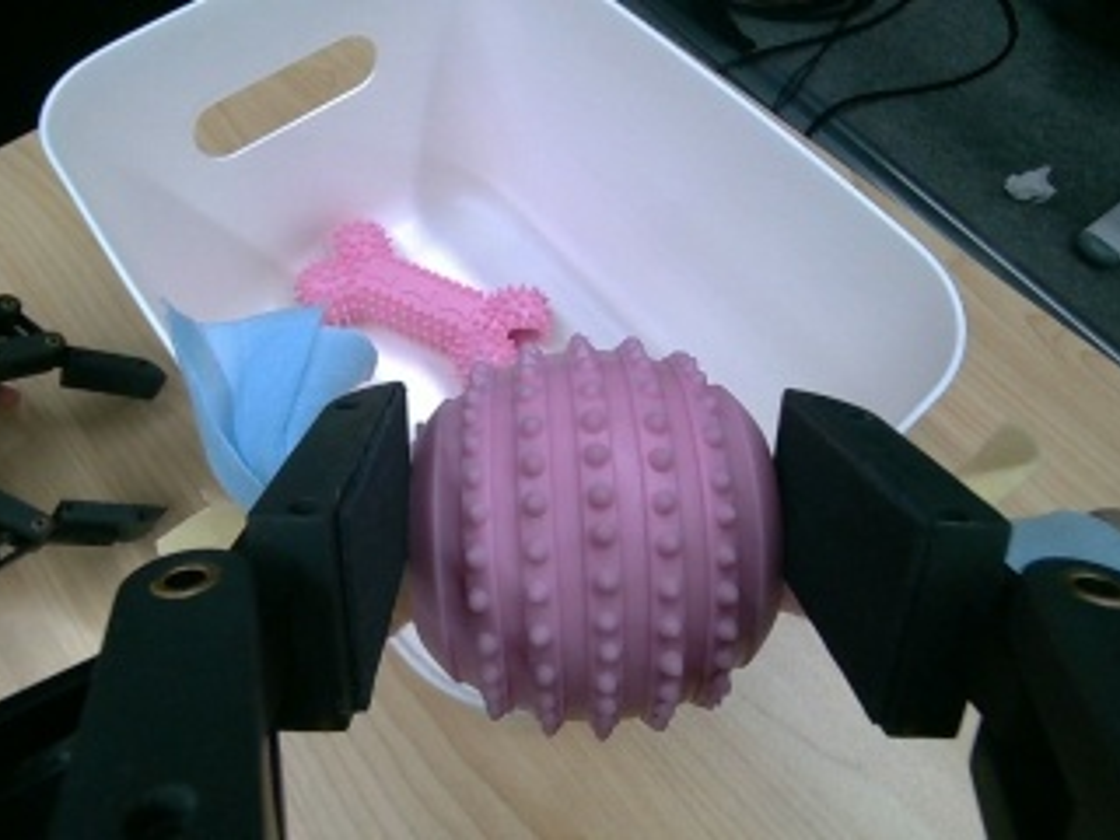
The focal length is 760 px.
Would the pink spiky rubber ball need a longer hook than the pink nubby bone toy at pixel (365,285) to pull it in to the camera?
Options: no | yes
no
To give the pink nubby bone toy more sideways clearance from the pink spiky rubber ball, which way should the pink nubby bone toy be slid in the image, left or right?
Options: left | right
left
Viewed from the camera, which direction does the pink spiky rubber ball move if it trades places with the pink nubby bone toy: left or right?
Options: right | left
left
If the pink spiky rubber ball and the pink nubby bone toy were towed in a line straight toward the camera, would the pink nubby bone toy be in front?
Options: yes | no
no
